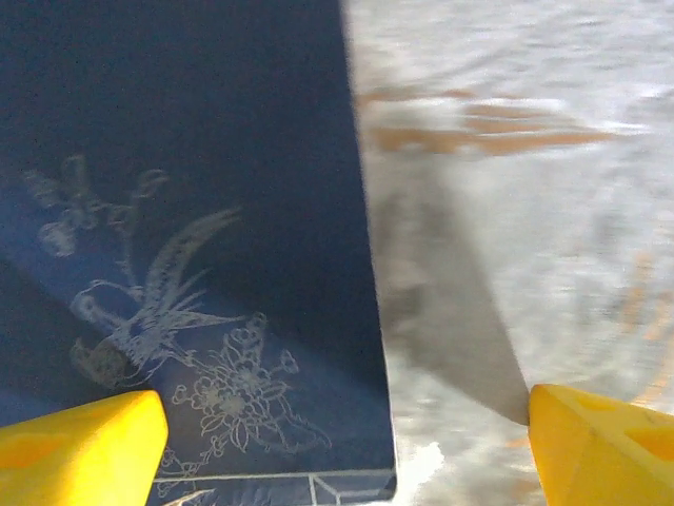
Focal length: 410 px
the point at (454, 432) z-depth ... 97 millimetres
the point at (587, 439) distance to camera ... 71 millimetres
the point at (544, 228) depth from viewpoint ... 88 millimetres
camera range to the point at (532, 424) ... 90 millimetres
the point at (556, 305) distance from viewpoint ... 91 millimetres
